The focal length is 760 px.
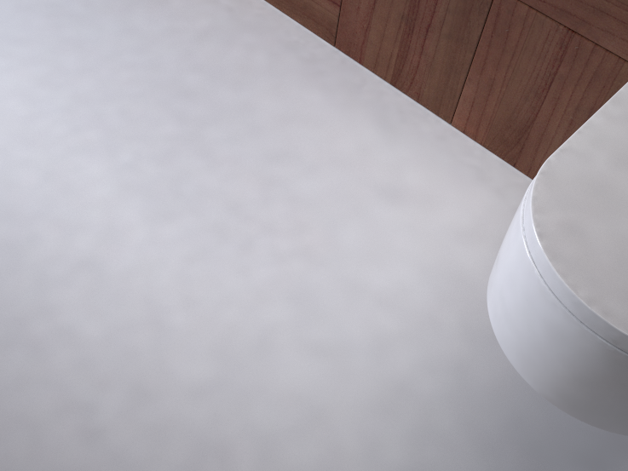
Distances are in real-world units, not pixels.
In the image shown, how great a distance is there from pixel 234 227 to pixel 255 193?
9 centimetres

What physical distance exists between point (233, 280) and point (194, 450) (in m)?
0.30

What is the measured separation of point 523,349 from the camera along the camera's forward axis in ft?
2.88

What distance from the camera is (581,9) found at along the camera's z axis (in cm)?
119

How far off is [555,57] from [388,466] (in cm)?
72

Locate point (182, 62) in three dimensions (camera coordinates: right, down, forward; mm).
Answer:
(-273, -360, 1561)

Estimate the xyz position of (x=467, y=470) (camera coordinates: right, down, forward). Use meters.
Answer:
(0.22, 0.34, 1.09)

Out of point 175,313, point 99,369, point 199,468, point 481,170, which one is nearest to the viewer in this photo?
point 199,468

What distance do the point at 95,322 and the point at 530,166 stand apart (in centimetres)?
84

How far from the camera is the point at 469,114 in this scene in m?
1.47

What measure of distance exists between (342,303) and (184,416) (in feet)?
1.03

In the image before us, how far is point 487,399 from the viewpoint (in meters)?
1.16

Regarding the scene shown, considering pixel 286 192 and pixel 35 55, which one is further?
pixel 35 55

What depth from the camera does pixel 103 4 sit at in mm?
1652

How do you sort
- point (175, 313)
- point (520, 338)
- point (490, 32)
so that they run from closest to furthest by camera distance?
point (520, 338)
point (175, 313)
point (490, 32)

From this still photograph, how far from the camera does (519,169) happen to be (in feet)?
4.80

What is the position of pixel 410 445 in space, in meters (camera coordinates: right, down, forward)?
(0.14, 0.30, 1.11)

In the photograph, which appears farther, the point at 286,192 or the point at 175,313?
the point at 286,192

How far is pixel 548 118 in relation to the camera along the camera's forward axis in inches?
53.1

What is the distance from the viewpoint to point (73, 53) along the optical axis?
1.55 m

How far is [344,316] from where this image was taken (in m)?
1.23

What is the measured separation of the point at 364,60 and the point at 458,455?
851mm

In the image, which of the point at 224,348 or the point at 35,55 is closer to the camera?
the point at 224,348
